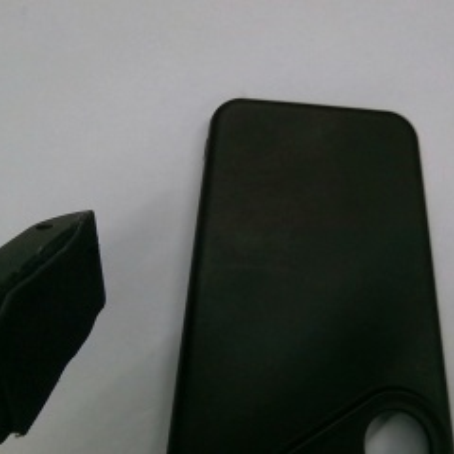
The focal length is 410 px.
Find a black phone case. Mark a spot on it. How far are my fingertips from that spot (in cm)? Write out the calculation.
Where the fingertips would meet: pixel (309, 234), depth ≈ 11.2 cm
Black phone case: pixel (313, 345), depth ≈ 12.1 cm
Ahead = object depth − fingertip depth = 12.1 − 11.2 = 0.9 cm
Right of the fingertips ≈ 0.2 cm
Down from the fingertips ≈ 3.3 cm
Total distance = √(ahead² + right² + down²) = √(0.9² + 0.2² + 3.3²) = 3.4 cm
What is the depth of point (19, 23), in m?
0.173
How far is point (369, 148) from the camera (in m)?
0.149
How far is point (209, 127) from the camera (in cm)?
16.0
